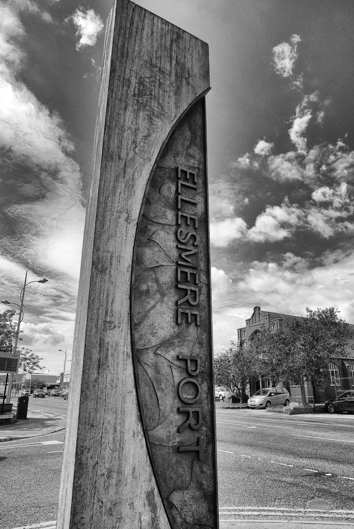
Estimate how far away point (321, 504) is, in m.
4.674
